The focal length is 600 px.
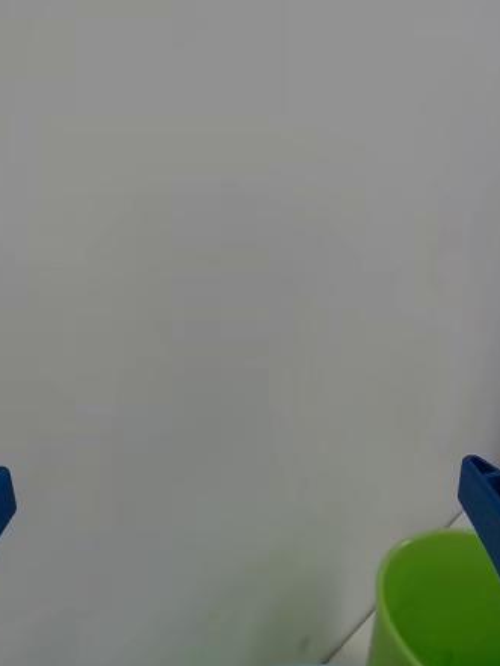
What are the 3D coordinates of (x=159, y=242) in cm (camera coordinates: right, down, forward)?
(-4.2, -4.2, 27.2)

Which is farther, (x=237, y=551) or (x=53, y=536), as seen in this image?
(x=237, y=551)

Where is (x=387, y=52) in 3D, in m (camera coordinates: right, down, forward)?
(0.088, -0.181, 0.375)

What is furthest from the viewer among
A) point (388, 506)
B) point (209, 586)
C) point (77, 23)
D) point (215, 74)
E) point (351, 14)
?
point (388, 506)

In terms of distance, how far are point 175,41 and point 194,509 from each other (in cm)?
24.9

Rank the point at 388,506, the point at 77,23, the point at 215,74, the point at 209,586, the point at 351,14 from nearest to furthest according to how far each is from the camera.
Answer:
the point at 77,23
the point at 215,74
the point at 351,14
the point at 209,586
the point at 388,506

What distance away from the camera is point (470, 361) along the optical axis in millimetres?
671

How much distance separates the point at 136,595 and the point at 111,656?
0.04m

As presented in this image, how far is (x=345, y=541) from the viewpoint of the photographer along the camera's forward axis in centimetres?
53.1

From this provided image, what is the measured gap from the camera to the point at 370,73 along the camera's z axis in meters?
0.37

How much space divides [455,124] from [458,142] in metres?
0.02

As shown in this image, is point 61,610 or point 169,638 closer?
point 61,610

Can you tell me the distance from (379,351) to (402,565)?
0.16m

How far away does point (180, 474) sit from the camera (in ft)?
1.08

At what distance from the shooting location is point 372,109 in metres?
0.38

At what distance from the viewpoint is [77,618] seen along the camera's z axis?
30.0cm

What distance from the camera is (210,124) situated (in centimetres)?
27.6

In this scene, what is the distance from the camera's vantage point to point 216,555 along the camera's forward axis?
380 millimetres

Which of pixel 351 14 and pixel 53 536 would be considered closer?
pixel 53 536

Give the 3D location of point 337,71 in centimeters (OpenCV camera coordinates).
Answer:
(5.1, -15.2, 33.9)

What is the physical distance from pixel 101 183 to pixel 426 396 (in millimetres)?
443

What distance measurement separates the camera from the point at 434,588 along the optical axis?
430 mm

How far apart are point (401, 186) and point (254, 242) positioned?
0.17 m
